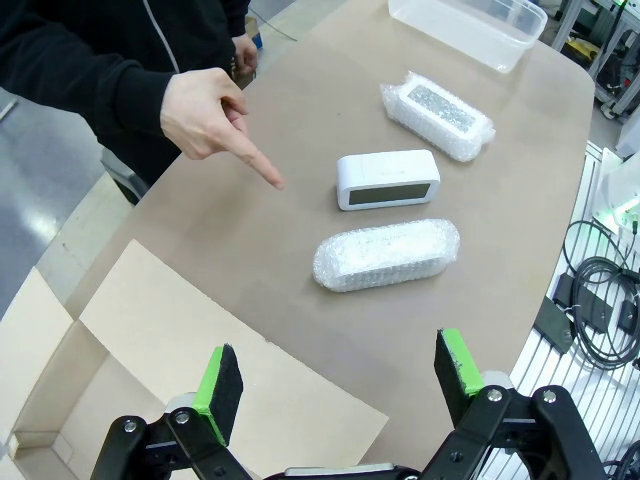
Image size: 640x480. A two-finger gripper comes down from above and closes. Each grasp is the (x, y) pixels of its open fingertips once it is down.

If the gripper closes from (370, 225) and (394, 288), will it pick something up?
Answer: Yes

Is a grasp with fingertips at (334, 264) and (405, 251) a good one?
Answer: No

